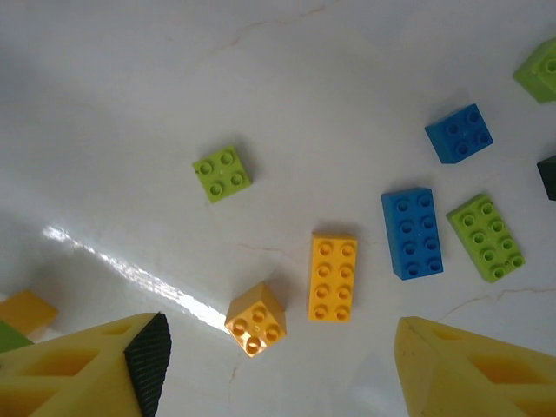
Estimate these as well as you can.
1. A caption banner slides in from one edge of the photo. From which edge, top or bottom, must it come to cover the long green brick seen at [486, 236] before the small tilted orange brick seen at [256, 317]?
top
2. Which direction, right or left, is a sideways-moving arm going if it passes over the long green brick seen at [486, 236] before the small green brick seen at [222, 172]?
left
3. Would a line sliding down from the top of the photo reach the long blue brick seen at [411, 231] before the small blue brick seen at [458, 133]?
no
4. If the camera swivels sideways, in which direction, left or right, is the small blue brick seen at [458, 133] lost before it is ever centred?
left
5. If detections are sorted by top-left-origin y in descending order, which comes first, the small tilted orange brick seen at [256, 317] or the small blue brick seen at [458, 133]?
the small tilted orange brick
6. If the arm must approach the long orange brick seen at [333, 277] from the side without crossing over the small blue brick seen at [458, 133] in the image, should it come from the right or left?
left
